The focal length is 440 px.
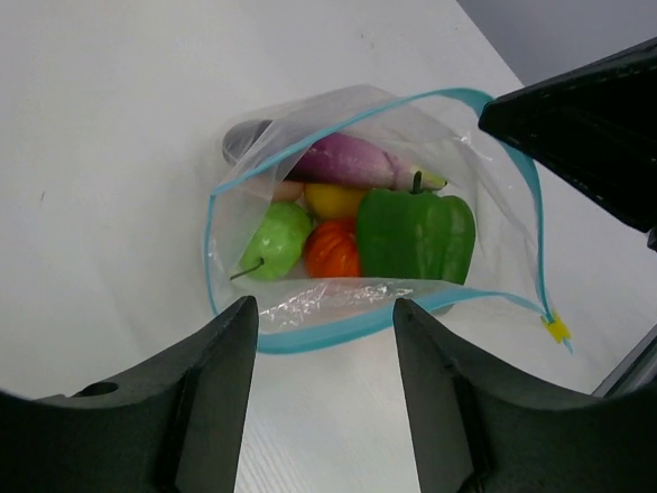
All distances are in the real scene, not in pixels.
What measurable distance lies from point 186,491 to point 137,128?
0.38m

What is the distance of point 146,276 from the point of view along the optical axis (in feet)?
1.11

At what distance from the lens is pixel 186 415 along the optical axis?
2.96 inches

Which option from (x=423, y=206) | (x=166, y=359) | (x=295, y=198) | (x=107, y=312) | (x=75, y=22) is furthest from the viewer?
(x=75, y=22)

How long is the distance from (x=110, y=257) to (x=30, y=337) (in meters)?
0.08

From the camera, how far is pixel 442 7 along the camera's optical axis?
66.1cm

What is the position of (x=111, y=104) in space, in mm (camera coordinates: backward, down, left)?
(-394, -127, 194)

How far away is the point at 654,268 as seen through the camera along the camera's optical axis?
0.57 meters

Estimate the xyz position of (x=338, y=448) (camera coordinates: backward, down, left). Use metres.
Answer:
(-0.331, 0.155, -0.007)

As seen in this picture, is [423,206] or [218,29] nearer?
[423,206]

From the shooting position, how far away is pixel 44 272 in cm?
31.5

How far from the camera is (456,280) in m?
0.28

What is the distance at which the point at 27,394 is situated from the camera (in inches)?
11.01

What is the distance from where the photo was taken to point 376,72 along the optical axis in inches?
21.25

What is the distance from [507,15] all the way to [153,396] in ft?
2.71

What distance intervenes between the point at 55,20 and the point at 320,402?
42.3 centimetres

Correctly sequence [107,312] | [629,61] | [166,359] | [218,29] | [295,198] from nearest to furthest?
[166,359] → [629,61] → [107,312] → [295,198] → [218,29]

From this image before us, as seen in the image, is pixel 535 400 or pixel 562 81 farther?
pixel 562 81

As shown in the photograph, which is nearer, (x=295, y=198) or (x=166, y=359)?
(x=166, y=359)

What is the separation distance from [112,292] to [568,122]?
31.0 centimetres

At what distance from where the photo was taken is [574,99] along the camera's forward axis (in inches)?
6.50

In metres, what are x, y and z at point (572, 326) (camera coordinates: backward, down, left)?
(-0.472, 0.088, -0.268)

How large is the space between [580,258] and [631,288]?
0.08 m
